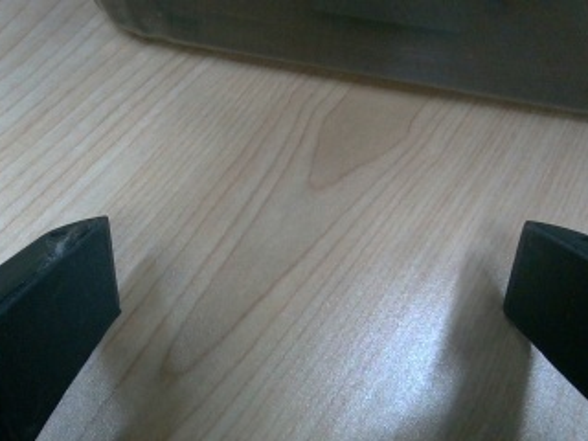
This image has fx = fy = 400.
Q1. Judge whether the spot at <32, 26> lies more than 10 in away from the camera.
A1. no

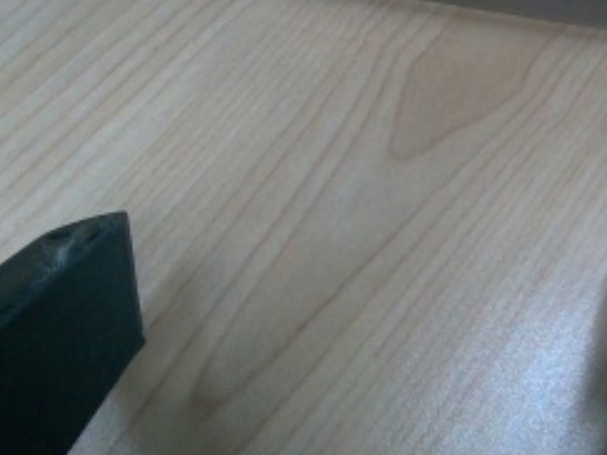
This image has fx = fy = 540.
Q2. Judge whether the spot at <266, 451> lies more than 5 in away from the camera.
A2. no

